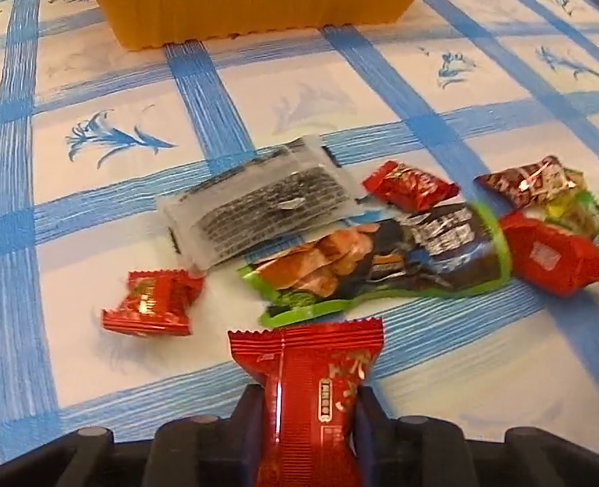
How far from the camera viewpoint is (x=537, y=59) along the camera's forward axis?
365 millimetres

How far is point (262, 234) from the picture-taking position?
0.214m

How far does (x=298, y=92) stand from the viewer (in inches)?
12.05

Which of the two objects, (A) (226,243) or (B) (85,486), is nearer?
(B) (85,486)

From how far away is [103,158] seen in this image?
26.0 cm

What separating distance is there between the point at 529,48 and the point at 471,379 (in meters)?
0.312

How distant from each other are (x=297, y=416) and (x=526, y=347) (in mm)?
117

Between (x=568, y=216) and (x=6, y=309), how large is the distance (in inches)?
10.56

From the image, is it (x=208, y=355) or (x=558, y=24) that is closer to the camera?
(x=208, y=355)

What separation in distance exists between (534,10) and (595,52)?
78mm

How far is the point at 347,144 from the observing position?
0.910 feet

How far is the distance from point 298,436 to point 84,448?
6.4 centimetres

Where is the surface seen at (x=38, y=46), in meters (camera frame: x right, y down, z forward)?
(-0.201, -0.154, 0.337)

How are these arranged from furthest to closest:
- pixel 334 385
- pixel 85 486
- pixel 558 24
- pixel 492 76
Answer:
pixel 558 24, pixel 492 76, pixel 334 385, pixel 85 486

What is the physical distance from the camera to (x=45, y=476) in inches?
3.04

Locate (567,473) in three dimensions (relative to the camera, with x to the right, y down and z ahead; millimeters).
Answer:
(48, 41, 75)

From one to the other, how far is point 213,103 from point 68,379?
0.183 m

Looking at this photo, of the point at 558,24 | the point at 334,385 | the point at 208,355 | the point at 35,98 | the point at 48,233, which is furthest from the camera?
the point at 558,24

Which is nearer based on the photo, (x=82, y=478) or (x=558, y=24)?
(x=82, y=478)

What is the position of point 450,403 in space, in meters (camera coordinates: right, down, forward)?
(0.058, 0.061, 0.183)

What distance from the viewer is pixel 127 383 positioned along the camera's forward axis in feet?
0.595

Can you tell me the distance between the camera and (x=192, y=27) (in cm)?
32.4

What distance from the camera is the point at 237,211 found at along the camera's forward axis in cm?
21.3
